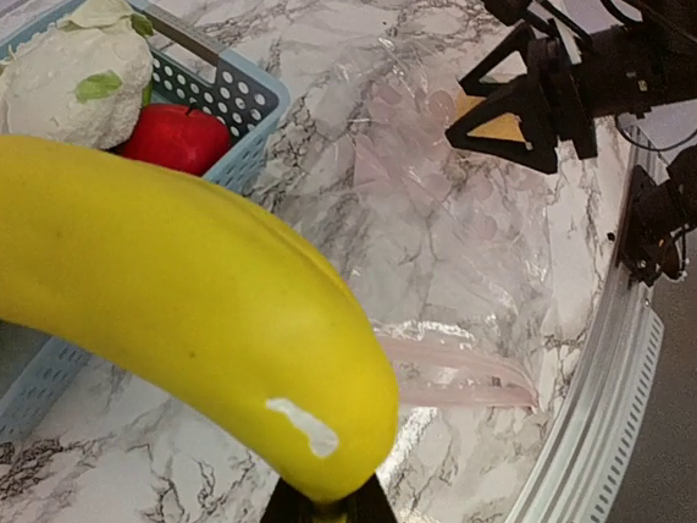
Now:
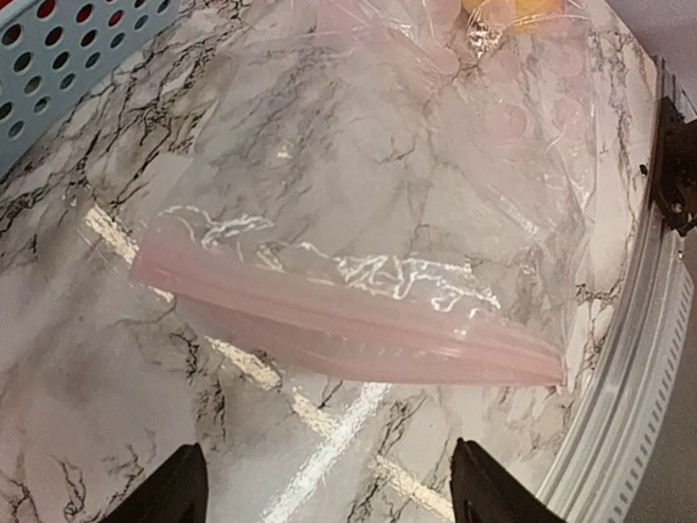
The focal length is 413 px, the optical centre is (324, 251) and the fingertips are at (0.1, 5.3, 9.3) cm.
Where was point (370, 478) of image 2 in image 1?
[398, 470]
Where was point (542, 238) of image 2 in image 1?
[514, 306]
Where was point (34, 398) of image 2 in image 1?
[182, 421]
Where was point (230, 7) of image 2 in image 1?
[291, 157]
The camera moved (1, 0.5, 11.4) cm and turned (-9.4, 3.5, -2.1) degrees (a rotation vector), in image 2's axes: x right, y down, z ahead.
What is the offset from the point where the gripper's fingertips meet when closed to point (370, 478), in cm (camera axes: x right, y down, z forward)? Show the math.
In image 1: (398, 470)
Lens distortion: too large to triangulate
Depth ≈ 17.2 cm
Right of the camera ≈ 2.1 cm
Down from the camera ≈ 10.5 cm
Offset = (right, down, depth) - fingertips = (2.1, 10.5, 17.2) - (0.1, 5.3, 9.3) = (2.0, 5.2, 7.9) cm
Between the fingers? no
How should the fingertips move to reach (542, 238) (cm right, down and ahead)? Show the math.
In image 1: (514, 306)
Lens distortion: large, but it mostly cancels out here
With the camera's turn undone = (514, 306) rotated by (9.4, -3.5, 2.1) degrees = (482, 244)
Shift in x = 482 - 542 = -60 px
Pixels from centre = 482 - 324 = 158 px
Depth = (focal length * move right - pixels from centre * move ahead) / shift = (413 * 1 - 158 * 11.4) / (-60) = (413 - 1801.2) / (-60) = -1388.2 / (-60) = 23.1 cm
Right of the camera ≈ 13.4 cm
Down from the camera ≈ -0.8 cm
Offset = (right, down, depth) - fingertips = (13.4, -0.8, 23.1) - (0.1, 5.3, 9.3) = (13.3, -6.1, 13.8) cm
Between the fingers? no
